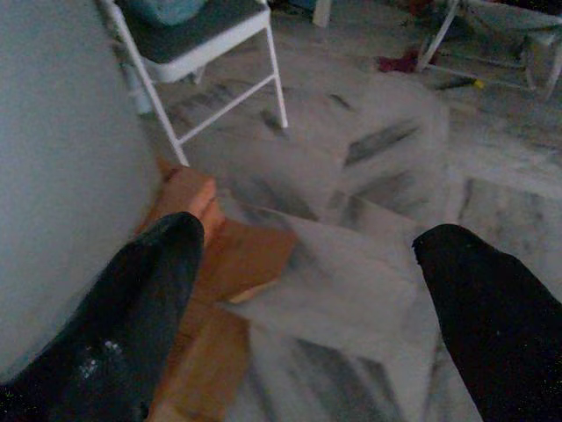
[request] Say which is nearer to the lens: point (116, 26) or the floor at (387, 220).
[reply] point (116, 26)
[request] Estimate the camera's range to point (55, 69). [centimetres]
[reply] 42.2 centimetres
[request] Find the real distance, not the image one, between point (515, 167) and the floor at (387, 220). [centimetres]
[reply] 49.6 centimetres
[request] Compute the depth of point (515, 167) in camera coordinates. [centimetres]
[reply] 111.5 centimetres
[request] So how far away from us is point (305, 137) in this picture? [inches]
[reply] 45.4 inches
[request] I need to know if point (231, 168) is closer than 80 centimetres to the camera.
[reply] nope
